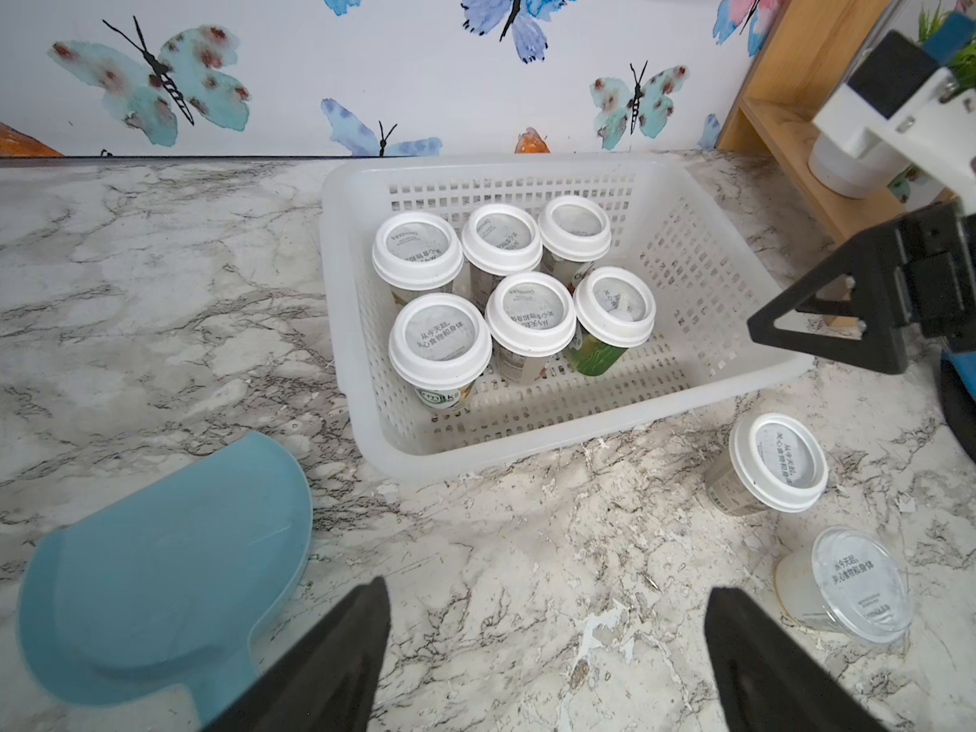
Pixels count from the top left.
The left/right gap between the gripper fingers and the light blue scoop near (158, 571) measures 24.5 cm to the left.
Relative to the camera, the light blue scoop near (158, 571) sits at a depth of 25.8 cm.
